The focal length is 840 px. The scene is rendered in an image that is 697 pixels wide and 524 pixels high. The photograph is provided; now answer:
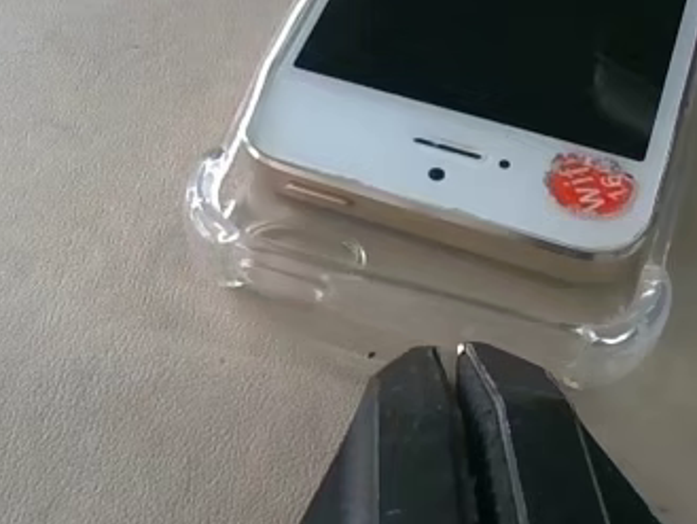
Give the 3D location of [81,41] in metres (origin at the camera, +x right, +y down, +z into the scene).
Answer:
(-0.041, -0.034, 0.134)

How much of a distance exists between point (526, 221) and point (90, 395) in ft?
0.217

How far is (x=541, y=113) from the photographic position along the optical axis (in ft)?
0.355

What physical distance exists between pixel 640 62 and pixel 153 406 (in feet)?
0.268

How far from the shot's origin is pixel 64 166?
0.121 m

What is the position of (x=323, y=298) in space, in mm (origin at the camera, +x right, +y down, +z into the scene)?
(-3, 5, 108)

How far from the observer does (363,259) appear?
0.107 metres

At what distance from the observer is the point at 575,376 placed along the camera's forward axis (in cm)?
10.4

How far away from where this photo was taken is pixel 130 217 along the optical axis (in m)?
0.113

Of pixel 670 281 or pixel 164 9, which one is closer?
pixel 670 281

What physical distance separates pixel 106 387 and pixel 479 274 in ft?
0.183

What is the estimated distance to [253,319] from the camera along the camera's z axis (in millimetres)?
110

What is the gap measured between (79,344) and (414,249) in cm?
4.9

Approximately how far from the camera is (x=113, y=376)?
0.122 m

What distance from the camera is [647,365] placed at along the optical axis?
0.355ft

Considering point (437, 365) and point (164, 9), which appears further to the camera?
point (164, 9)

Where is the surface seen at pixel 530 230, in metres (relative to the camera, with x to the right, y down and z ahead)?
(0.021, -0.004, 0.099)

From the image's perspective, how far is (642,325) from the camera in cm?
10.3

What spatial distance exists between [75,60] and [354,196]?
5.7 cm

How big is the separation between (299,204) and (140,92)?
37mm

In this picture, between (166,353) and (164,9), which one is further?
(164,9)
